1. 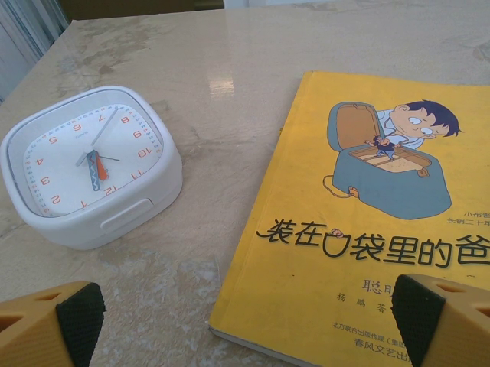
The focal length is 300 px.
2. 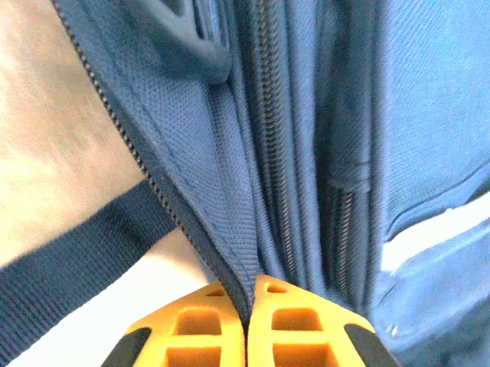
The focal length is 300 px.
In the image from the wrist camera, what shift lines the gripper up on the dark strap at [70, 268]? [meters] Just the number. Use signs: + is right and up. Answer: -0.055, +0.007
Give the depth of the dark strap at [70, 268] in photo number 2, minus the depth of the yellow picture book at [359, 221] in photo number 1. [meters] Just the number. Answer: -0.063
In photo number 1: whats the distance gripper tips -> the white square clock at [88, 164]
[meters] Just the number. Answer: 0.129
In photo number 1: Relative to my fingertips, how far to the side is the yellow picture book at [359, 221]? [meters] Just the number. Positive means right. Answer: +0.061
